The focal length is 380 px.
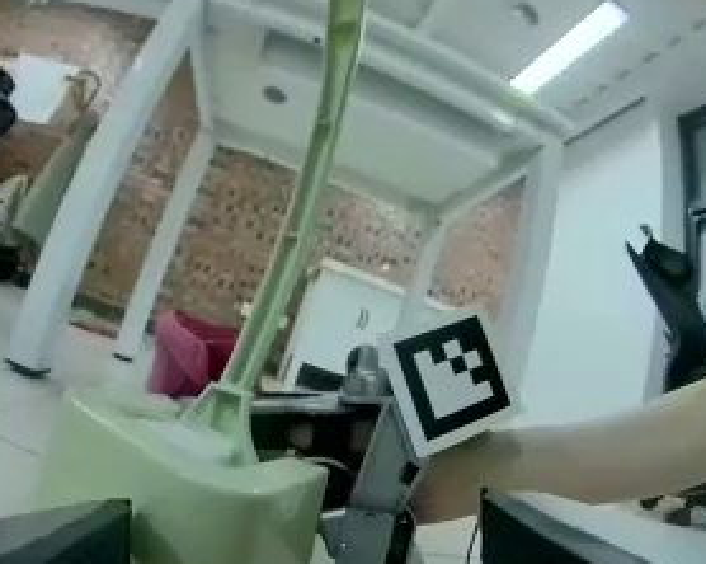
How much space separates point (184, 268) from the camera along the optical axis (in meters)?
2.518

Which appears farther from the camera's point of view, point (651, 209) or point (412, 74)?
point (651, 209)

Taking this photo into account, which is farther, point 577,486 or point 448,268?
point 448,268

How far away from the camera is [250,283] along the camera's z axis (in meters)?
2.651

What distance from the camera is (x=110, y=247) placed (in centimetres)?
237.3

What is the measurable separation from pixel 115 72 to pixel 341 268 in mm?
2429

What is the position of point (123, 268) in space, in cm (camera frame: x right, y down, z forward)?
(-158.4, -11.7, 238.3)

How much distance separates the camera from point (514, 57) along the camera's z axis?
2815 millimetres

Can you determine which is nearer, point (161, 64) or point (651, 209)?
point (161, 64)

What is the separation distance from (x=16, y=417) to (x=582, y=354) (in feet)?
9.567

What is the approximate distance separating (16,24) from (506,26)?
4.080 m

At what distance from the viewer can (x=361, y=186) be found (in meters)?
1.164

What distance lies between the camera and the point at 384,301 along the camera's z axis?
242.6 cm

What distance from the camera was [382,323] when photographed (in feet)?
7.907

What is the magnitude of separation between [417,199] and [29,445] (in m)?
1.119

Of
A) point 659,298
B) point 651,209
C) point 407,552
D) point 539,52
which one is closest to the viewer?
point 407,552

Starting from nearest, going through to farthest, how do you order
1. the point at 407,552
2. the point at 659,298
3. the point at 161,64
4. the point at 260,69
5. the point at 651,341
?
the point at 407,552 < the point at 161,64 < the point at 260,69 < the point at 659,298 < the point at 651,341

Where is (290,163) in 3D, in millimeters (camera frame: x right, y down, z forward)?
(-183, -360, 1133)

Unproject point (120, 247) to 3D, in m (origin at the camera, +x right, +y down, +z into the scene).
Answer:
(-1.614, -0.262, 2.397)

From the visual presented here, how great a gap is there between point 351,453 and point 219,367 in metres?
0.093

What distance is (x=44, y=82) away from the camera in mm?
1973

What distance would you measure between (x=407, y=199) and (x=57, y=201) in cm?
212.3

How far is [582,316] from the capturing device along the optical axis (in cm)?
256.7
